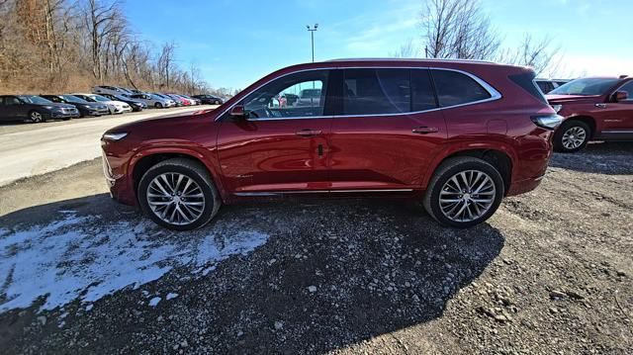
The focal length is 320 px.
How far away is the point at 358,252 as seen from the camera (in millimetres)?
3133

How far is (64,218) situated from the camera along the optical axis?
13.2ft

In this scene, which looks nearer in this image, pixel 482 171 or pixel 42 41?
pixel 482 171

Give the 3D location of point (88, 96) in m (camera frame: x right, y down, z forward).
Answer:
(-16.69, -5.94, 23.45)

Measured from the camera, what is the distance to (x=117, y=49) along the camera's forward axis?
55.1 m

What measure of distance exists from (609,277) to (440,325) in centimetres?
174

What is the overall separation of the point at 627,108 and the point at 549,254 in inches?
260

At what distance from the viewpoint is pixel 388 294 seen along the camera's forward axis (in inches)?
102

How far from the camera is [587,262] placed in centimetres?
300

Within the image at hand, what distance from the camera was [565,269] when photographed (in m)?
2.88

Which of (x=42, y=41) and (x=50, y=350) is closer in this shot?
(x=50, y=350)

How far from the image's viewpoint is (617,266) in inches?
116

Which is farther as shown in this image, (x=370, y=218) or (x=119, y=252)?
(x=370, y=218)

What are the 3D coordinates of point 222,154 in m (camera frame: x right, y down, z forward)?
(-1.00, -0.24, 3.39)

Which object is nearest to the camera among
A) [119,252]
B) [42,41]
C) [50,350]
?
[50,350]

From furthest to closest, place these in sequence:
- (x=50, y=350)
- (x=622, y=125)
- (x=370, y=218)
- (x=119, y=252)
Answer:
1. (x=622, y=125)
2. (x=370, y=218)
3. (x=119, y=252)
4. (x=50, y=350)

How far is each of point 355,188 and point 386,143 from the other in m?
0.58

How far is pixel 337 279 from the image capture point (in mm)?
2750

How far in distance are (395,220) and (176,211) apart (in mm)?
2499

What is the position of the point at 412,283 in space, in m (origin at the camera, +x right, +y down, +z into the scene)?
(0.82, 0.90, 2.72)

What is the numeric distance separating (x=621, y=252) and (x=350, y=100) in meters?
3.10

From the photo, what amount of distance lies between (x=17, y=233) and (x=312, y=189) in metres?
3.38

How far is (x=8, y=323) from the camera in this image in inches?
89.8
